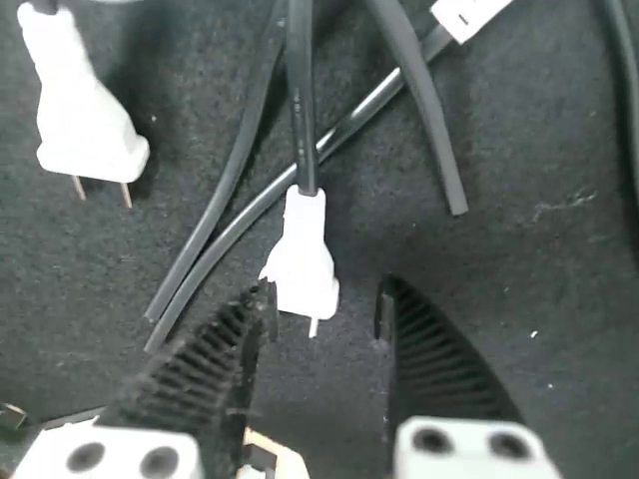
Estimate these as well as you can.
- the white plug located at (301,261) further than 7.2 cm from cam
(yes/no)
- Yes.
- How far do you reckon the white plug located at (301,261) is from point (37,180)?
- Approx. 8 cm.
- Of point (558,316) and point (487,112), which is a longer way from the camera?
- Point (558,316).
- Is point (203,376) more in the foreground than point (439,219)? (yes/no)
- Yes.
- Could you check which is nearer to the camera, point (460,402) or point (37,180)?
- Point (460,402).
- Estimate the true distance between point (460,402) and point (487,112).
- Approx. 7 cm.
- Need depth of point (559,151) from the camera.
- Approx. 11 cm.
- Any idea how far point (439,219) is from point (559,151)?
- Approx. 3 cm.
